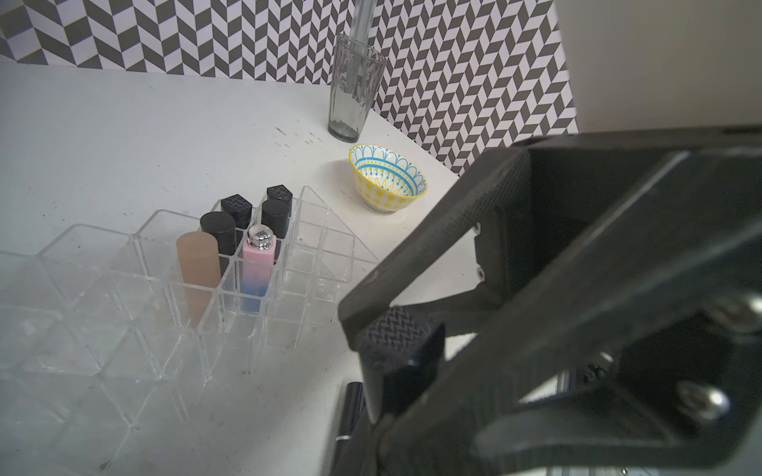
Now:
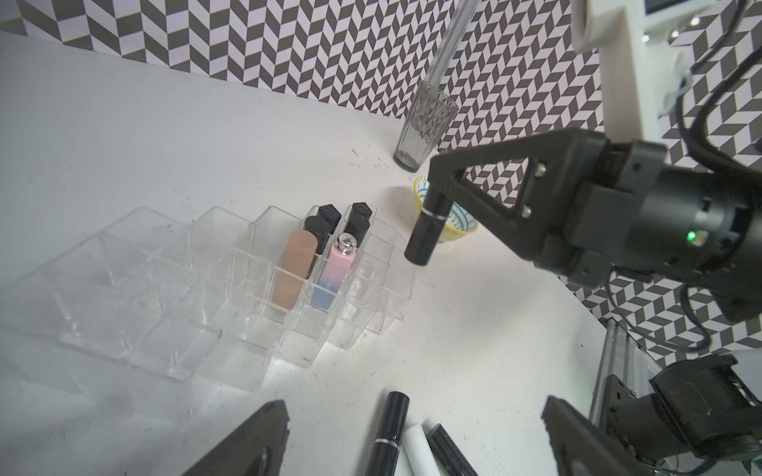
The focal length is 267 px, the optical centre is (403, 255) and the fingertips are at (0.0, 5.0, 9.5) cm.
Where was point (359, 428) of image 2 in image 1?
[318, 430]
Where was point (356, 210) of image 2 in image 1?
[272, 195]
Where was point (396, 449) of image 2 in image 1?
[358, 442]
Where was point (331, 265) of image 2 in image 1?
[249, 264]
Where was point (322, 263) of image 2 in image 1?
[236, 265]
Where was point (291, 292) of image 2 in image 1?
[201, 306]
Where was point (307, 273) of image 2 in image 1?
[218, 279]
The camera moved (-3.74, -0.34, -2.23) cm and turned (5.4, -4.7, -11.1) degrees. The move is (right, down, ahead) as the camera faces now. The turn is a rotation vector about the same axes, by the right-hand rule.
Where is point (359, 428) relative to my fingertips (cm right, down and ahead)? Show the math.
Same point in image 1: (318, 430)
Lens distortion: small
Corrected for the turn = (318, 430) rotated by (-5.4, 4.7, 11.1) degrees = (301, 444)
Disparity in x = 301 - 359 = -58 px
Pixels from centre = 301 - 403 = -102 px
Depth = (focal length * move right - pixels from centre * move ahead) / disparity = (267 * (-3.74) - (-102) * (-2.23)) / (-58) = (-998.58 - 227.46) / (-58) = -1226.04 / (-58) = 21.1 cm
Right of the camera ≈ -3.6 cm
Down from the camera ≈ 12.8 cm
Offset = (right, down, depth) - fingertips = (-3.6, 12.8, 21.1) - (0.0, 5.0, 9.5) = (-3.6, 7.8, 11.6) cm
Between the fingers? no
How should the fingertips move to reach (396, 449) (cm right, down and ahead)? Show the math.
Same point in image 1: (358, 442)
Lens distortion: small
Corrected for the turn = (358, 442) rotated by (-5.4, 4.7, 11.1) degrees = (338, 467)
Disparity in x = 338 - 396 = -58 px
Pixels from centre = 338 - 403 = -65 px
Depth = (focal length * move right - pixels from centre * move ahead) / disparity = (267 * (-3.74) - (-65) * (-2.23)) / (-58) = (-998.58 - 144.95) / (-58) = -1143.53 / (-58) = 19.7 cm
Right of the camera ≈ -0.7 cm
Down from the camera ≈ 13.4 cm
Offset = (right, down, depth) - fingertips = (-0.7, 13.4, 19.7) - (0.0, 5.0, 9.5) = (-0.7, 8.4, 10.2) cm
Between the fingers? no
